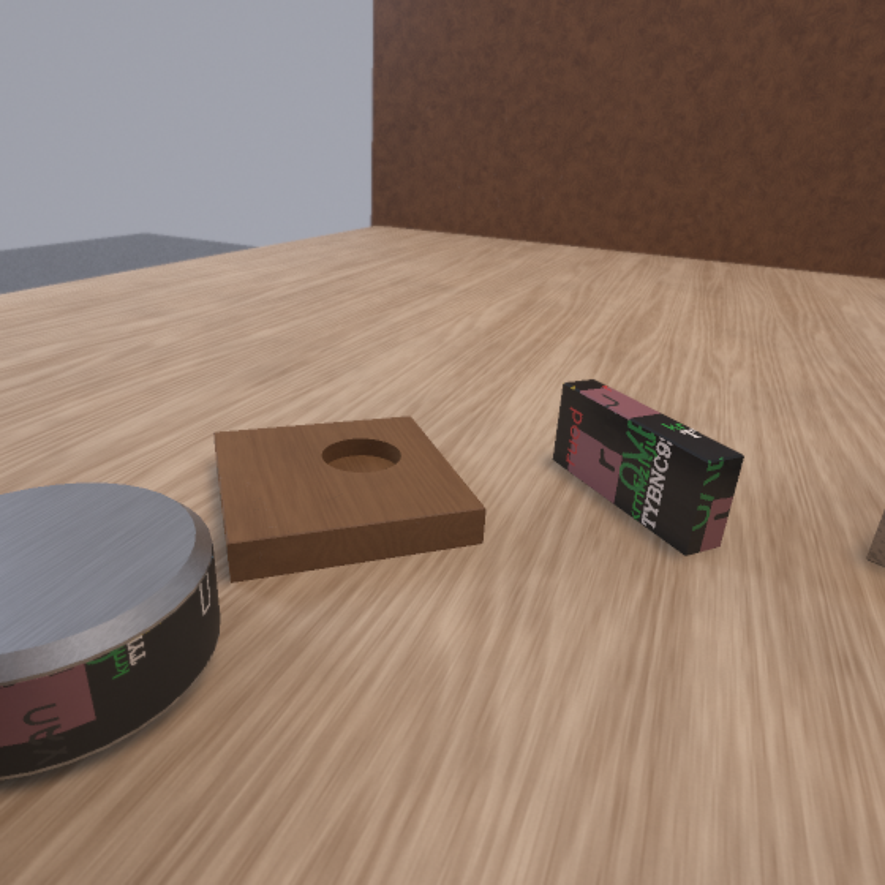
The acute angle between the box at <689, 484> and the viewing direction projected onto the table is 27 degrees.
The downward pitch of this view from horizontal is 24 degrees.
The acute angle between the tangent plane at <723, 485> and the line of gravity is 0 degrees.
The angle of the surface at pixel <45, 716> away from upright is 0 degrees.
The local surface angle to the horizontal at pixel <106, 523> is 0 degrees.
